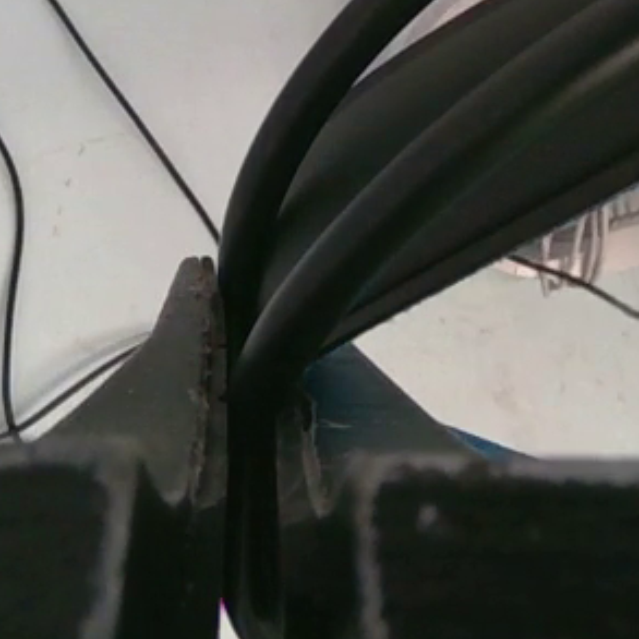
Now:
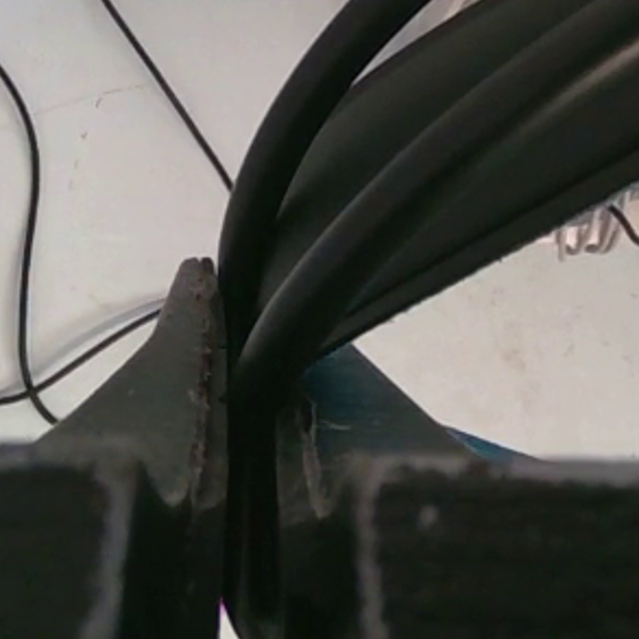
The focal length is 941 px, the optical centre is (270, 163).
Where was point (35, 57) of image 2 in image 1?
[20, 108]
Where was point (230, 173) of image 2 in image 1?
[211, 211]
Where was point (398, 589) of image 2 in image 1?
on the gripper
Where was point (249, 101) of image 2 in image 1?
[228, 147]
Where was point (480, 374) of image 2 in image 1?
[471, 414]
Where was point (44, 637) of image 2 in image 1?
on the gripper
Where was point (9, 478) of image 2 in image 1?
on the gripper
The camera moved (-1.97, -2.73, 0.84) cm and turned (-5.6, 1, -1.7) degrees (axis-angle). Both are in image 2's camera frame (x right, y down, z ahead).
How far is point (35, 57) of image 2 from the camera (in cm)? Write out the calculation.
Match in image 1: (20, 108)
Lens distortion: small
Corrected for the turn = (20, 108) rotated by (5.6, -1, 1.7) degrees = (3, 7)
Shift in y = 7 - 57 = -50 px
Pixels from centre = 7 - 163 = -156 px
Depth = (focal length * move down - pixels from centre * move ahead) / shift = (941 * (-2.73) - (-156) * 0.84) / (-50) = (-2568.93 - (-131.04)) / (-50) = -2437.89 / (-50) = 48.8 cm
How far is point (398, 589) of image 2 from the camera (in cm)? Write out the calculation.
Match in image 1: it moves with the camera, so can't triangulate
Estimated depth: about 3.2 cm
